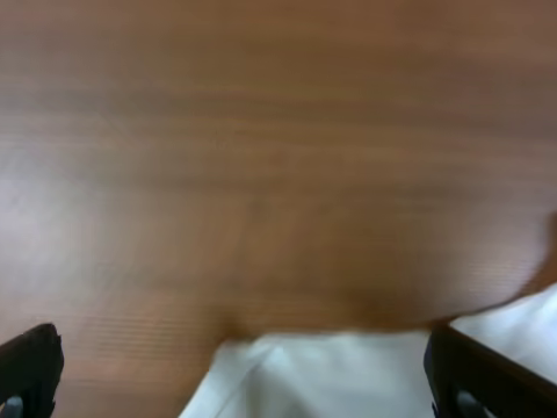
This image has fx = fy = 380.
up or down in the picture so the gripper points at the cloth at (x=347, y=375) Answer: The answer is down.
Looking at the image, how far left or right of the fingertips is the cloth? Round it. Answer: That's 5 centimeters right.
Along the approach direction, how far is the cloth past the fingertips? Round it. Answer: Approximately 7 centimeters.
